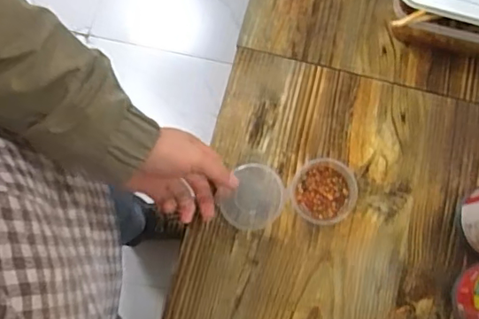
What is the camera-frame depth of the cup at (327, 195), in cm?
60.8
